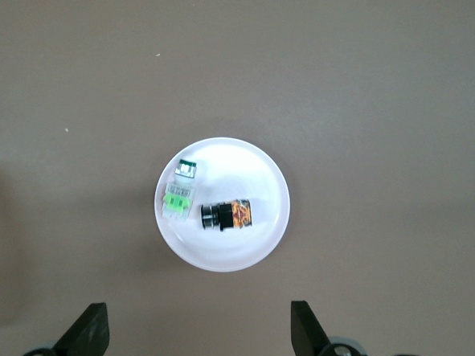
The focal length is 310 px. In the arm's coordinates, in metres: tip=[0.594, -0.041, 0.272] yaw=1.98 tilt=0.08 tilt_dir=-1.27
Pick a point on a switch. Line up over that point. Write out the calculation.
Switch: at (227, 215)
Going straight down, the gripper lands at: (224, 218)
Error right in the picture ~ 0.004 m
Error up in the picture ~ 0.004 m
Picture right, in the arm's axes = (cos(yaw), sin(yaw)) = (cos(1.98), sin(1.98)) = (-0.398, 0.917)
Picture up, in the arm's axes = (-sin(yaw), cos(yaw)) = (-0.917, -0.398)
Move = error right * picture right + error up * picture up = 0.004 * (-0.398, 0.917) + 0.004 * (-0.917, -0.398) = (-0.005, 0.002) m
New position = tip + move = (0.594, -0.041) + (-0.005, 0.002) = (0.589, -0.039) m
Length of the move = sqrt((-0.005)**2 + 0.002**2) = 0.005 m
Lined up to begin with (within 0.02 m)? 0.005 < 0.02, so yes
